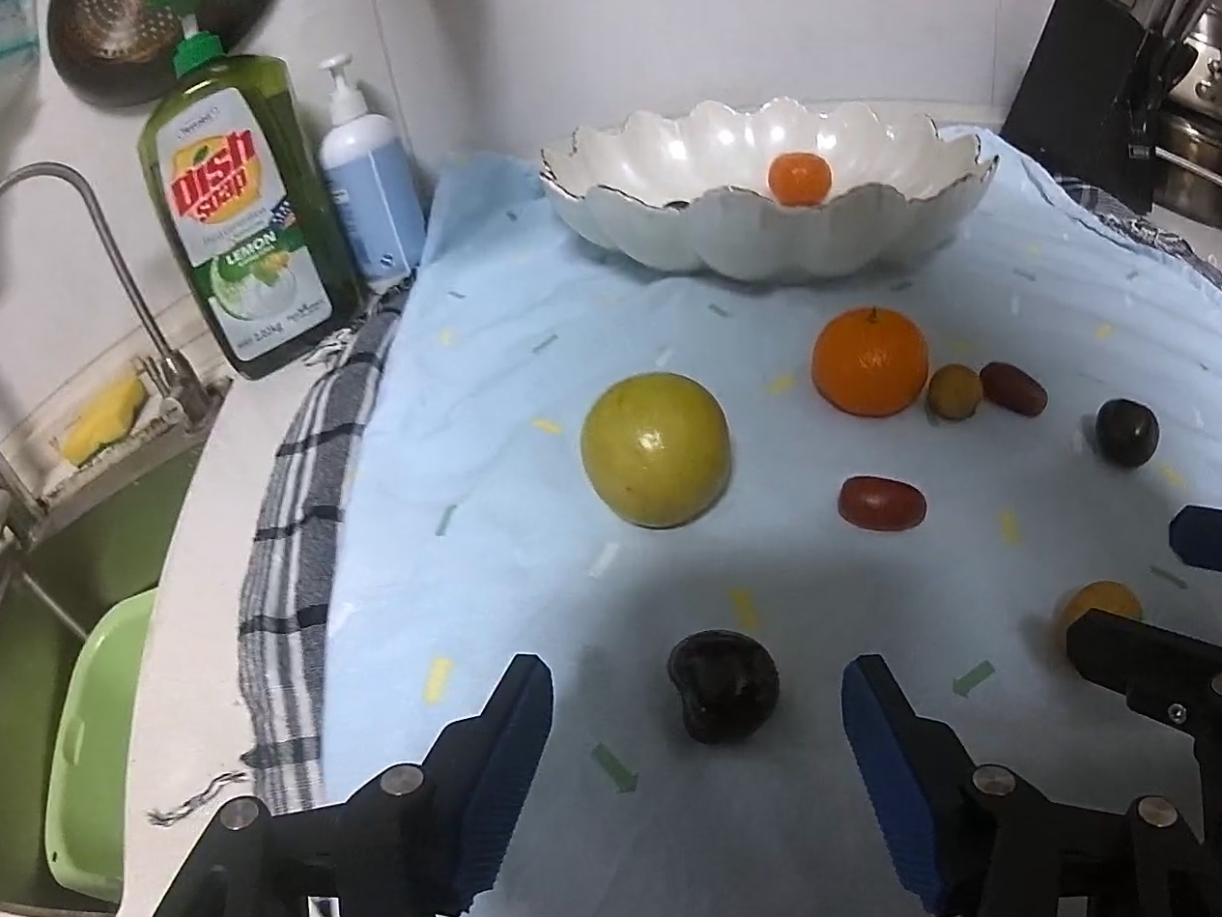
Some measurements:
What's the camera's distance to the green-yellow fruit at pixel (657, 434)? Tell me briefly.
17.2 centimetres, roughly.

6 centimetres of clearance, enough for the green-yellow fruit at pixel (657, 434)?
yes

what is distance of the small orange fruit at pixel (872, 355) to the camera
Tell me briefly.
Roughly 21.0 centimetres from the viewpoint.

